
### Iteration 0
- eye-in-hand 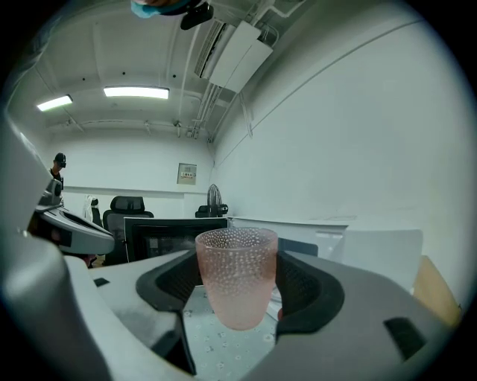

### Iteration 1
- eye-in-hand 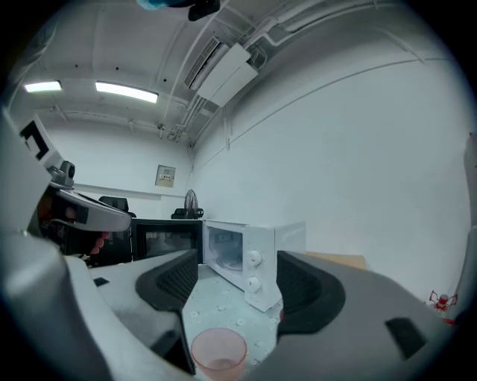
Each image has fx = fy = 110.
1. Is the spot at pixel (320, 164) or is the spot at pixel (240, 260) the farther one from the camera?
spot at pixel (320, 164)
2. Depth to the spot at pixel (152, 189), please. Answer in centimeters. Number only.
237
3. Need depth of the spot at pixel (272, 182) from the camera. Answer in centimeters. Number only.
105
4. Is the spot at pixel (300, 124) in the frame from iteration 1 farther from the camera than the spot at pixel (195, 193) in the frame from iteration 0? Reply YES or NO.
NO
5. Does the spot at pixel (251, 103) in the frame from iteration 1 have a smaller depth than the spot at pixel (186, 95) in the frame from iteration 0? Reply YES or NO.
YES
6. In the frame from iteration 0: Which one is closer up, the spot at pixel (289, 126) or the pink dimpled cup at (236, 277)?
pink dimpled cup at (236, 277)
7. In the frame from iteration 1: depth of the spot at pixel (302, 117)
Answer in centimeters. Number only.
85
